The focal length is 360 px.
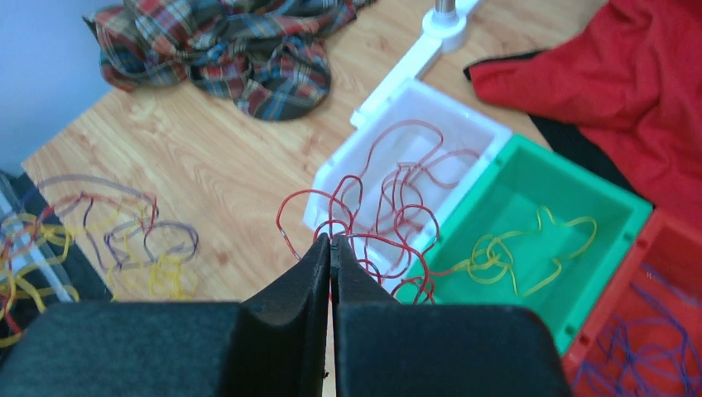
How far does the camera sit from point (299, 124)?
45.7cm

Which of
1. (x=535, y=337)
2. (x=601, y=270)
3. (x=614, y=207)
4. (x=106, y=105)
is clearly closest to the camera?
(x=535, y=337)

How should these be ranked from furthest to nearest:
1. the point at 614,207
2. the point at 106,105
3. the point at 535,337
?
the point at 106,105 > the point at 614,207 > the point at 535,337

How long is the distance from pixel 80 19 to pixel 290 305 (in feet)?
2.02

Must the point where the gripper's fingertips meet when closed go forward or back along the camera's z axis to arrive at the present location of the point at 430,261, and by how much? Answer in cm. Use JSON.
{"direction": "forward", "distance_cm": 13.9}

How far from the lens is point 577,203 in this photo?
0.32m

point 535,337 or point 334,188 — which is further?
point 334,188

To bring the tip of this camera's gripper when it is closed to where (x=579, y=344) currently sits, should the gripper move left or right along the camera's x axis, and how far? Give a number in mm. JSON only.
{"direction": "right", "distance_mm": 168}

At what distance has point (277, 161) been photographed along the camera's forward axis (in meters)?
0.44

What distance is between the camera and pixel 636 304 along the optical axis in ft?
1.04

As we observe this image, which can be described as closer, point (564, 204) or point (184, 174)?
point (564, 204)

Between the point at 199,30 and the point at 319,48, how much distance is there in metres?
0.16

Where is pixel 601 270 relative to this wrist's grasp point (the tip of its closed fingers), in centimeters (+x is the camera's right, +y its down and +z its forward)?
(19.7, 3.6, 11.7)

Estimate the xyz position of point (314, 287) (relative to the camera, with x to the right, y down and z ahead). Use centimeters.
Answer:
(-0.8, 2.3, 8.9)

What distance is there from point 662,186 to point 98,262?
2.039ft

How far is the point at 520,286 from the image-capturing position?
1.108ft

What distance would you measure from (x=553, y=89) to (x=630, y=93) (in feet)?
0.22

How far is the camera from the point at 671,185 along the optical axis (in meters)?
0.35

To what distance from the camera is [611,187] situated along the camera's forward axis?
287 millimetres

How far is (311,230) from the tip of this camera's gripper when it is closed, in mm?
251

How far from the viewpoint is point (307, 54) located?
456mm

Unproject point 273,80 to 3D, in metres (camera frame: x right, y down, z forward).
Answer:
(-0.097, -0.152, 0.466)

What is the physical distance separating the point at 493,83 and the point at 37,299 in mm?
583

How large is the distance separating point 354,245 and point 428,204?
0.328ft

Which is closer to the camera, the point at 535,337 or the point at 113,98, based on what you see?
the point at 535,337

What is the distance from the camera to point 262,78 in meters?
0.47

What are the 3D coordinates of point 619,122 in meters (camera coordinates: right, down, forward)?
(0.279, -0.076, 0.362)
